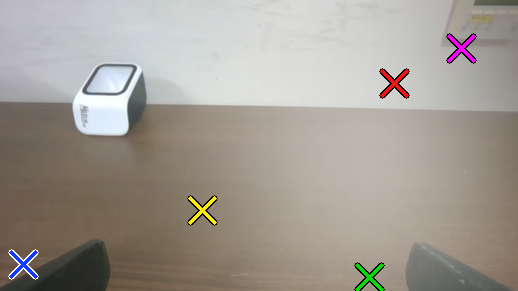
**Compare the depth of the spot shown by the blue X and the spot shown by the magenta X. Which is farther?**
Looks like the spot shown by the magenta X.

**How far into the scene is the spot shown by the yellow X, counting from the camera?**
Roughly 359 mm from the viewpoint.

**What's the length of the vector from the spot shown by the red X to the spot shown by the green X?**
They're about 437 mm apart.

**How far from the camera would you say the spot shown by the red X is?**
The depth is 609 mm.

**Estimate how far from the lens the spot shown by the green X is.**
Looks like 284 mm.

